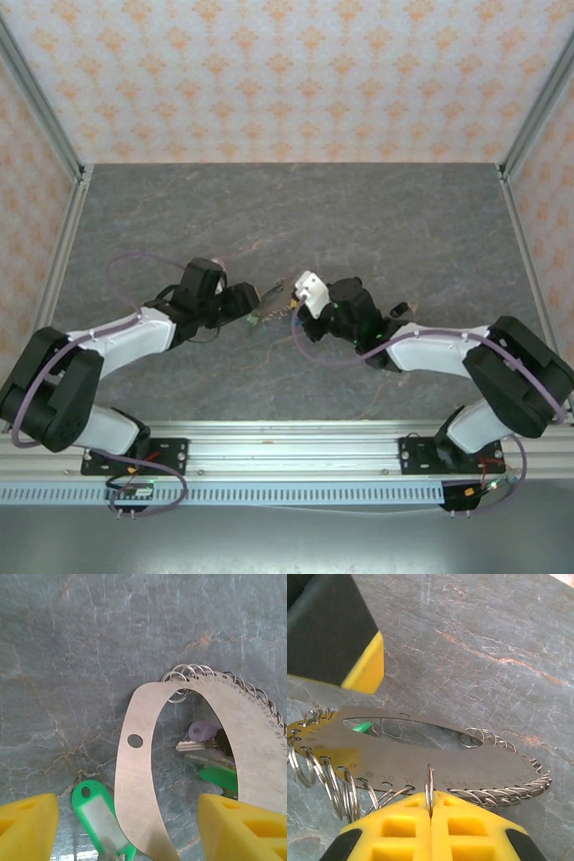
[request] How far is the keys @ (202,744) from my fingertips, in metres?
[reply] Approximately 0.115 metres.
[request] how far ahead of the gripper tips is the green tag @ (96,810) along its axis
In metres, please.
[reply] Approximately 0.025 metres.
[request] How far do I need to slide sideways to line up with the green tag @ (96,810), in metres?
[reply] Left 0.017 metres.
